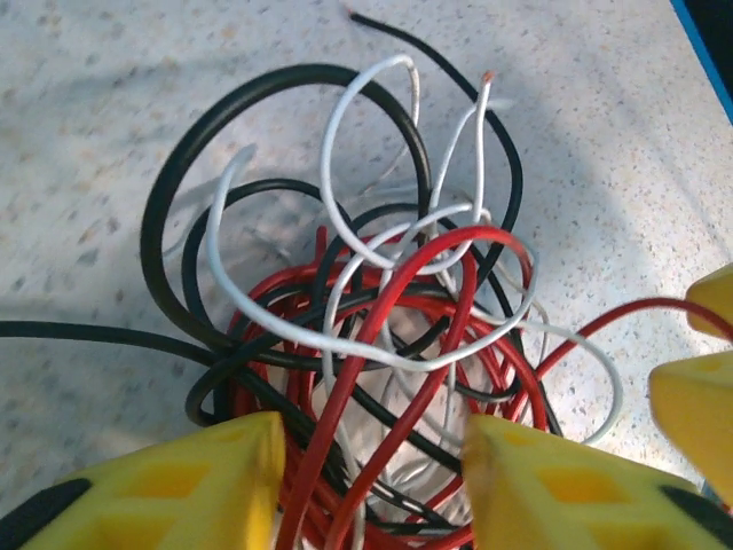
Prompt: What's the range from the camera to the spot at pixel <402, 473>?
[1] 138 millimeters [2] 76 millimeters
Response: [1]

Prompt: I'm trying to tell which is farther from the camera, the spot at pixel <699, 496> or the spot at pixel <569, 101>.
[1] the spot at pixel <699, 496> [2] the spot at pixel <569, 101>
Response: [2]

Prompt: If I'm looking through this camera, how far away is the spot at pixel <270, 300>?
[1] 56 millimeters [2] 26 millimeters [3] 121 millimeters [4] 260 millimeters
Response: [3]

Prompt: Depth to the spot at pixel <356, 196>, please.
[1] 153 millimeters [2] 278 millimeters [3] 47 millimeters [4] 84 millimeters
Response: [1]

